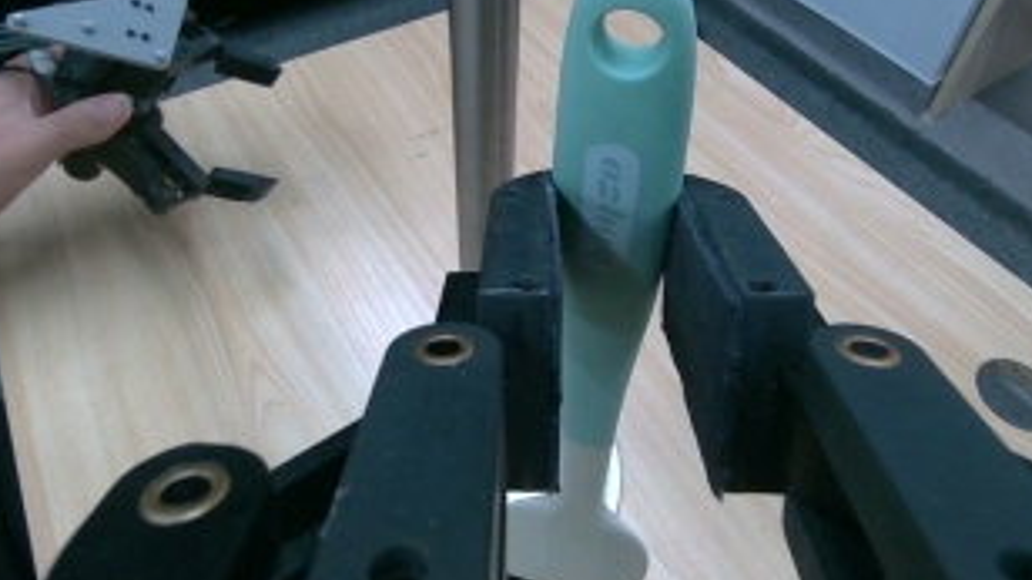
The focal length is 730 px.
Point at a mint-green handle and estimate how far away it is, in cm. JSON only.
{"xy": [624, 82], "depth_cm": 8.9}
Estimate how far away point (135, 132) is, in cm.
41.9
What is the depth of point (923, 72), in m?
1.49
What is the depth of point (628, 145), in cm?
9.3
